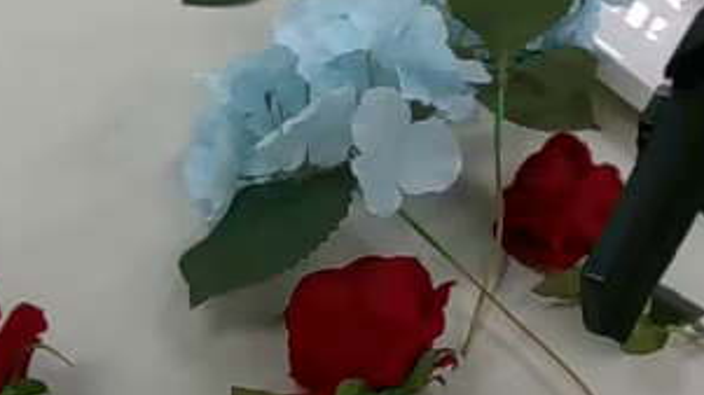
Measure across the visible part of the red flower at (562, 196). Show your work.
Real size: about 7.3 cm
Endpoints: (524, 260), (589, 152)
Size in the image = sqrt((589 - 524)^2 + (260 - 152)^2) = 126 px
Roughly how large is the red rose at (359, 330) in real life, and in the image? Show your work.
Real size: about 7.1 cm
Endpoints: (292, 350), (444, 306)
Size in the image = sqrt((444 - 292)^2 + (350 - 306)^2) = 158 px
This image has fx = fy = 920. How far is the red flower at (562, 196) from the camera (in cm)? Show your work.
Depth = focal length * real size / size in the image = 920 * 7.3 / 126 = 53.3 cm
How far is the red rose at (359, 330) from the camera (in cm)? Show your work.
Depth = focal length * real size / size in the image = 920 * 7.1 / 158 = 41.3 cm
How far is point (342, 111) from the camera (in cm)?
42.8
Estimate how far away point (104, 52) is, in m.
0.53
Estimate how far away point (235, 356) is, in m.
0.44
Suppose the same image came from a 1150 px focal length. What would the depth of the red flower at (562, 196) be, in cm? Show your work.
Depth = focal length * real size / size in the image = 1150 * 7.3 / 126 = 66.6 cm
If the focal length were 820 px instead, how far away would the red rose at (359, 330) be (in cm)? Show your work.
Depth = focal length * real size / size in the image = 820 * 7.1 / 158 = 36.8 cm
